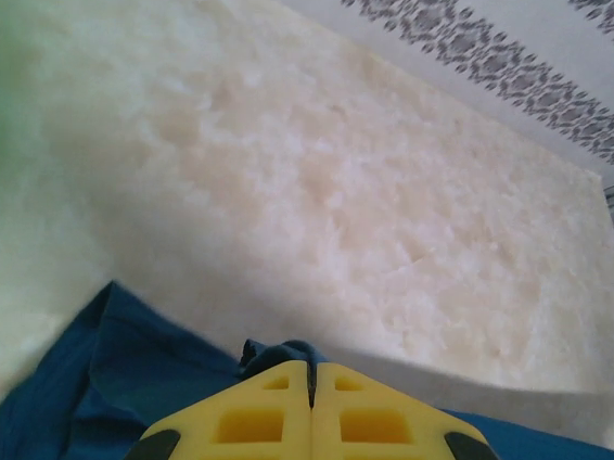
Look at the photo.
(1) Which is at less depth: the spot at pixel column 380, row 366 or the spot at pixel column 35, row 281?
A) the spot at pixel column 35, row 281
B) the spot at pixel column 380, row 366
Solution: A
(2) What distance is the spot at pixel column 425, row 239 from the camera at?
A) 456mm
B) 853mm
Solution: A
(3) Please estimate how far the spot at pixel column 122, row 344 lies from the spot at pixel column 380, row 366.
A) 214mm
B) 150mm
C) 105mm
Solution: A
